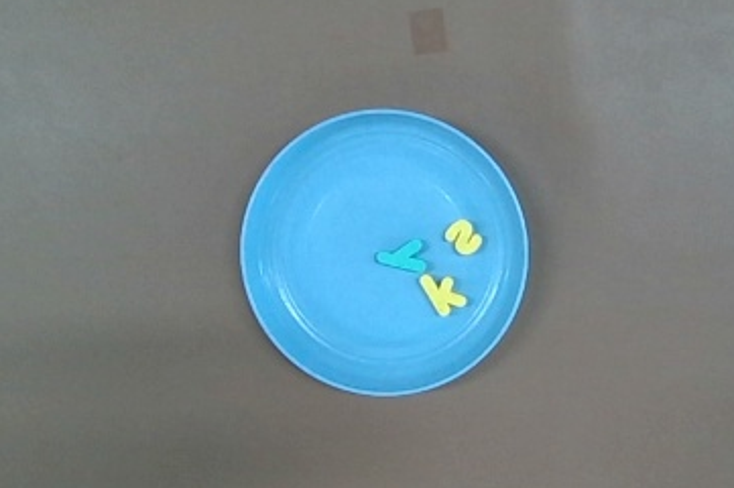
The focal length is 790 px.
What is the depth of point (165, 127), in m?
0.56
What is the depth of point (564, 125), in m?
0.56
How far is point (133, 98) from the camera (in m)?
0.55
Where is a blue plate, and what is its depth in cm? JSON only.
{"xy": [373, 181], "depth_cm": 55.6}
